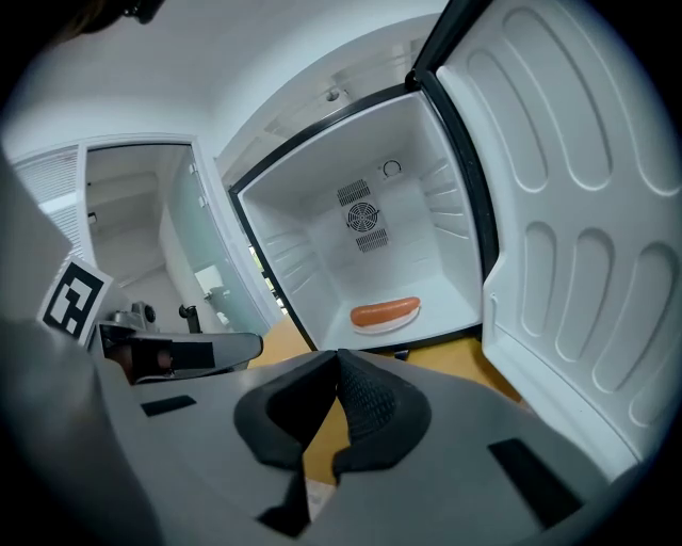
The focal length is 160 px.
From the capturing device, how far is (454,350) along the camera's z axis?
273mm

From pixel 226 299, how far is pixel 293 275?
4.923 feet

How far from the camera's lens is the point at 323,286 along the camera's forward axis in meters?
0.485

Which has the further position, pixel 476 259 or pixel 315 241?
pixel 315 241

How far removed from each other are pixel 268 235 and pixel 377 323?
1.072 feet

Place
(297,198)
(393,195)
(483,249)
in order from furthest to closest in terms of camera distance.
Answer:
(297,198) > (393,195) > (483,249)

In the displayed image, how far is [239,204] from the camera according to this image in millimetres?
290

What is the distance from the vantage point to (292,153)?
0.227m

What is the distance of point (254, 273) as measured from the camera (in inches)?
48.36

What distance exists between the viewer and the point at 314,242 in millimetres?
501

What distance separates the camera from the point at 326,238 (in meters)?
0.490

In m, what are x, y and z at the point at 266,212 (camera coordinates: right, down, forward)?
(-0.170, -0.135, 0.342)

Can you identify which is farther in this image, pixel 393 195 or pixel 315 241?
pixel 315 241

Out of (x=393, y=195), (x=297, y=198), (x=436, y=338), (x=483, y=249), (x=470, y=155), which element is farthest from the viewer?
(x=297, y=198)

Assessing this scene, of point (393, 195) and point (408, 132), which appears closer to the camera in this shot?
point (408, 132)

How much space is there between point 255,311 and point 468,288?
1.488 meters

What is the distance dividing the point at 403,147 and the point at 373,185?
0.402ft

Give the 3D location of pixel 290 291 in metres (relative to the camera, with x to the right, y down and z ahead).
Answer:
(-0.112, 0.047, 0.350)

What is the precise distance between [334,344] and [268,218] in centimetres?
34.3

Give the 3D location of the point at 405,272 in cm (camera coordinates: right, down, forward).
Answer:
(19.8, 0.5, 46.7)

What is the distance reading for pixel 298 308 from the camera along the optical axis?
0.357 metres

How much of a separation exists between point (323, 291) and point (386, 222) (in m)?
0.270

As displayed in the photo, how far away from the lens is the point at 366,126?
211 millimetres
